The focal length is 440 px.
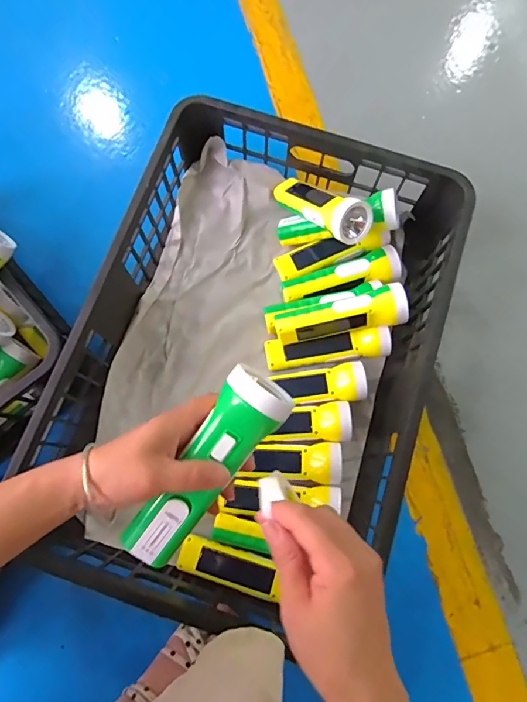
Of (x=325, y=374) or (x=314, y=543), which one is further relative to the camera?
(x=325, y=374)

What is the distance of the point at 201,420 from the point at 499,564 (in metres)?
0.469

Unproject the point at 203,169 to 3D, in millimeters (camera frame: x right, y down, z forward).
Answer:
(-92, -278, 671)

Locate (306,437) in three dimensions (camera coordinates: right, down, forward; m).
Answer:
(0.056, 0.112, 0.558)

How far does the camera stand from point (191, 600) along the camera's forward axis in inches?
17.97

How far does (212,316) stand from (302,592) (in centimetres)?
43.5

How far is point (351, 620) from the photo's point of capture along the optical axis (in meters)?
0.235

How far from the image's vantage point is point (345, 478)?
1.926 ft

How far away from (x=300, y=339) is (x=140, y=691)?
44.5 centimetres

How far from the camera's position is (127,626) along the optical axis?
53.1cm

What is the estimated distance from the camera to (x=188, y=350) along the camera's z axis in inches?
23.92

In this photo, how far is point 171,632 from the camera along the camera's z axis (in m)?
0.525

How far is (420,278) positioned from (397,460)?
303 mm

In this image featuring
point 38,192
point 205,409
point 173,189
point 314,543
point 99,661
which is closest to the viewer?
point 314,543

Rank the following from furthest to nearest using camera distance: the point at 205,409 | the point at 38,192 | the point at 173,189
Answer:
the point at 38,192 → the point at 173,189 → the point at 205,409

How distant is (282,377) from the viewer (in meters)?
0.589

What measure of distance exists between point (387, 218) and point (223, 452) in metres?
0.417

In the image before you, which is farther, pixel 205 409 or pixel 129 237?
pixel 129 237

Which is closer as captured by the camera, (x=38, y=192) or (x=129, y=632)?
(x=129, y=632)

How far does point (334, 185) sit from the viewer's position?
65.1 centimetres

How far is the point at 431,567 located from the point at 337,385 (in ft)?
0.871

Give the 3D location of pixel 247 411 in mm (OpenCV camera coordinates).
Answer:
(-11, 44, 317)

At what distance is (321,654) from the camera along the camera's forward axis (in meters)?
0.236
